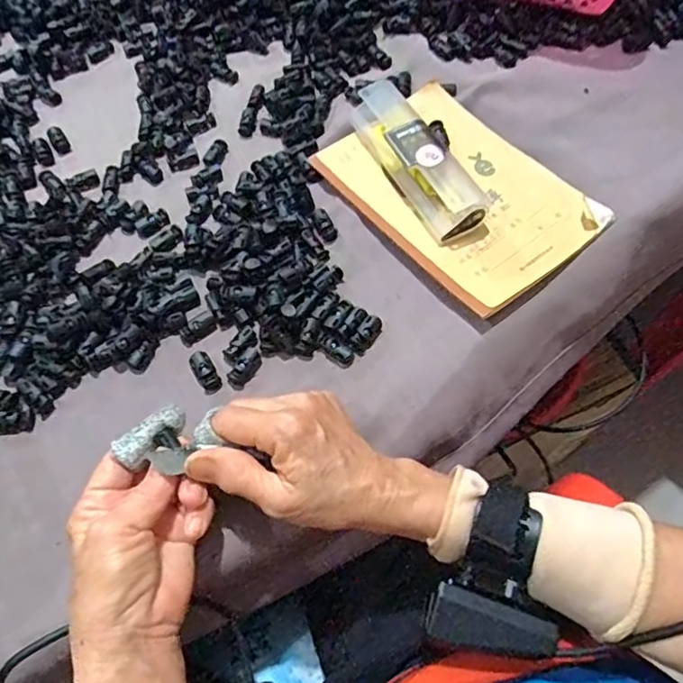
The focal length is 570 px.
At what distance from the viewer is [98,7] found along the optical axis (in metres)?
0.591

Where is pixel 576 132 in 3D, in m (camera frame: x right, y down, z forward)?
(0.201, -0.179, 0.490)

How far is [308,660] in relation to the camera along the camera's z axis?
0.449 m

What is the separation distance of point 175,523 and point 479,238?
0.299 metres

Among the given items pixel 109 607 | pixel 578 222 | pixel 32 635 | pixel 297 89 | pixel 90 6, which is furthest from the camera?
pixel 90 6

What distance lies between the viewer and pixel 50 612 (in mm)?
322

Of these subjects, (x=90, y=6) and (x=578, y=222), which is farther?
(x=90, y=6)

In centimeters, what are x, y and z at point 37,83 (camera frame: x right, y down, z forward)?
(-29.4, -25.0, 55.3)

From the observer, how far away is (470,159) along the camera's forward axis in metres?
0.486

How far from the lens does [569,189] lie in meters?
0.461

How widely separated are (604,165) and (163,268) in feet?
1.196

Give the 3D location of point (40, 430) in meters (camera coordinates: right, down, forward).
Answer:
(-0.202, 0.060, 0.383)

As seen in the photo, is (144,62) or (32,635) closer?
(32,635)

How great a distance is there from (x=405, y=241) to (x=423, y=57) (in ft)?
0.720

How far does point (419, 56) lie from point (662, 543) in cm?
46.0

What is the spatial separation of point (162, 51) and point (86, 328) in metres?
0.314

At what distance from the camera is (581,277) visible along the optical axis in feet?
1.456

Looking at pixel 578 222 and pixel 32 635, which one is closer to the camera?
pixel 32 635

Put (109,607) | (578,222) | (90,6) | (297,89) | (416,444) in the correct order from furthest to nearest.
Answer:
1. (90,6)
2. (297,89)
3. (578,222)
4. (416,444)
5. (109,607)

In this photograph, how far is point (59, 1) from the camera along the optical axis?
1.947ft

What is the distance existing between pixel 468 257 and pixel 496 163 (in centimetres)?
10.0

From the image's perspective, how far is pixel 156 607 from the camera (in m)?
0.296

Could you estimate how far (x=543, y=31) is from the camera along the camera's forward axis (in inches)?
21.27
